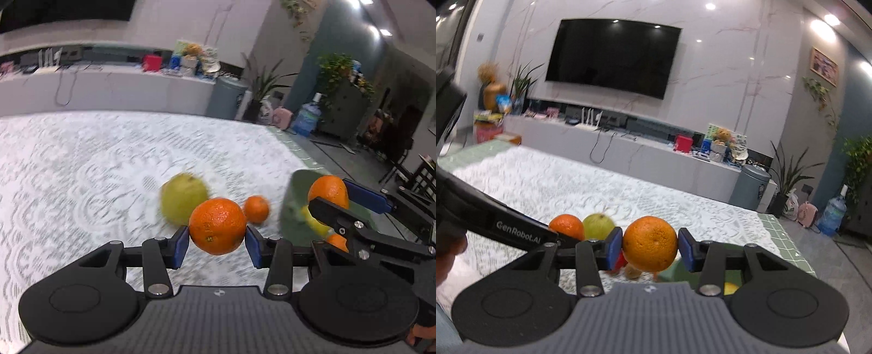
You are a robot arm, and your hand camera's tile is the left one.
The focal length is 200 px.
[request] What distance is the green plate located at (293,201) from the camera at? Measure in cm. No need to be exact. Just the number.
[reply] 25
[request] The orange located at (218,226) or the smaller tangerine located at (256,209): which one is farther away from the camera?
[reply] smaller tangerine
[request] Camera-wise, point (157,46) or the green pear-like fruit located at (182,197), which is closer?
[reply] green pear-like fruit located at (182,197)
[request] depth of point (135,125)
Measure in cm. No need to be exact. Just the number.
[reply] 43
